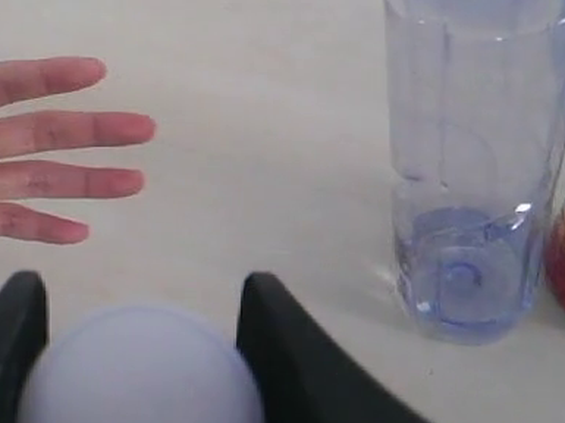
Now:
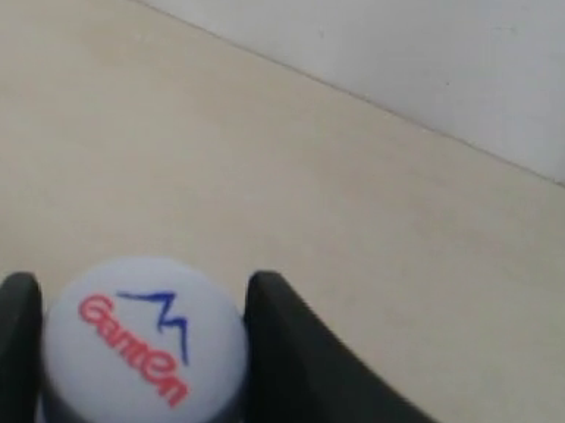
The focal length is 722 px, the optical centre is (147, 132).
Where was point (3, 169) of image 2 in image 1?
out of view
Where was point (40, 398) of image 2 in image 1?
on the gripper
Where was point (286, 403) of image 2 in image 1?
on the gripper
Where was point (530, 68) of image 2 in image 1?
out of view
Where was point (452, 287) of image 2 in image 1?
out of view
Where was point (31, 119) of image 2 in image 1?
out of view
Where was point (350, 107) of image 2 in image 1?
out of view
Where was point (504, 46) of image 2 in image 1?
out of view
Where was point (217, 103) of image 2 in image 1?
out of view
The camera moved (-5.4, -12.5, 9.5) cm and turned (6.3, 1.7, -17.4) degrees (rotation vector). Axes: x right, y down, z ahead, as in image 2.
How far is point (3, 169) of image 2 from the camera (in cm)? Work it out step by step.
In image 1: out of view, so can't triangulate
Estimated depth ≈ 61.1 cm
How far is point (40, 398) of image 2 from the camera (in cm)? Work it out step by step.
In image 1: it moves with the camera, so can't triangulate
Estimated depth ≈ 11.0 cm
